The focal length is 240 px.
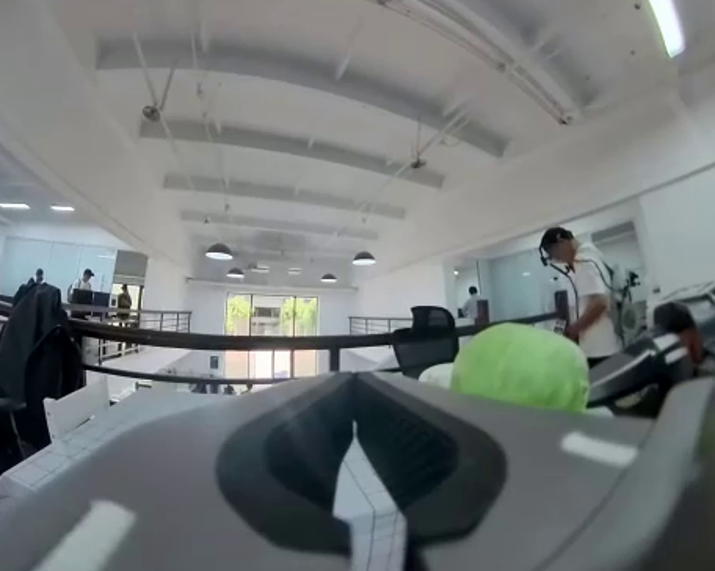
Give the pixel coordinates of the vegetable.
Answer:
(518, 367)

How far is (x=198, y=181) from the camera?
143.18 inches

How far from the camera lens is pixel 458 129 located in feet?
8.496

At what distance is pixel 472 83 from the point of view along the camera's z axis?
2021mm

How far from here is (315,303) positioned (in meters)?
6.252

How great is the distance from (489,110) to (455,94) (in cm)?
58.7

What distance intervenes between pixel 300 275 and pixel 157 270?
11.379 feet

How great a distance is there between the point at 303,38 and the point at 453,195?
375.4 cm

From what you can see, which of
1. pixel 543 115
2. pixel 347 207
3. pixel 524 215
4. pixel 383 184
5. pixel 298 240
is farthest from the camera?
pixel 298 240

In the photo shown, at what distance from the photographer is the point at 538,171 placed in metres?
2.868

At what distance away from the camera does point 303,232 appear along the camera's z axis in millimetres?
5505

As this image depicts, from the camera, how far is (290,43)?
154.1 centimetres

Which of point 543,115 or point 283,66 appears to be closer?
point 283,66

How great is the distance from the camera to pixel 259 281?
19.294 feet

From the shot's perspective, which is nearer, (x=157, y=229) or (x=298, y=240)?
(x=157, y=229)

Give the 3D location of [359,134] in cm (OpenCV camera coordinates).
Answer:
(5.3, -221.5, 304.1)

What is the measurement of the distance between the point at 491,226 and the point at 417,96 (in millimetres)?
2385

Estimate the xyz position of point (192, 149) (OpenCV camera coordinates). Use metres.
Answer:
(-2.625, -2.095, 2.865)
